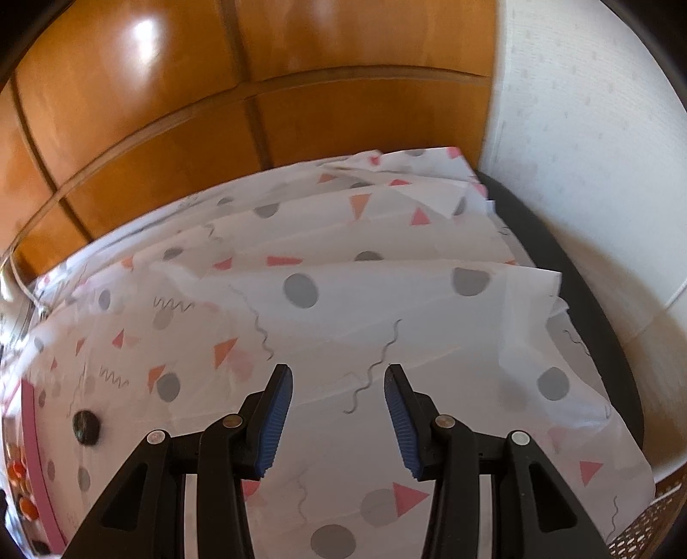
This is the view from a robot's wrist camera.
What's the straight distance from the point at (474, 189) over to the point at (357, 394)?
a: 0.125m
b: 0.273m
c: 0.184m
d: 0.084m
b: 0.273m

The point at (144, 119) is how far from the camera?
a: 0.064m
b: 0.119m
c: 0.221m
c: 0.221m

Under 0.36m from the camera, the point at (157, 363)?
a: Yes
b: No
a: Yes

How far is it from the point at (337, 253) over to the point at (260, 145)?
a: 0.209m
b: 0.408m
a: 0.209m

